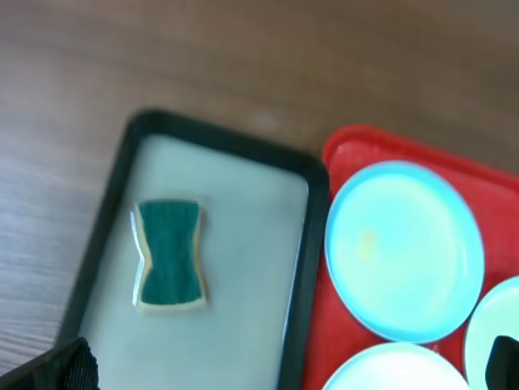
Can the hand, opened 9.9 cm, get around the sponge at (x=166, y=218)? yes
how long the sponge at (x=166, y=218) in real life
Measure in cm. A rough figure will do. About 9 cm.
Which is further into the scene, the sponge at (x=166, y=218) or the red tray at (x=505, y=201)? The red tray is farther.
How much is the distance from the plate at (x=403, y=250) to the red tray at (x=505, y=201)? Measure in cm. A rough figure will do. approx 16 cm
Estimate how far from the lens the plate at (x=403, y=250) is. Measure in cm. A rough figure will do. 42 cm, roughly.
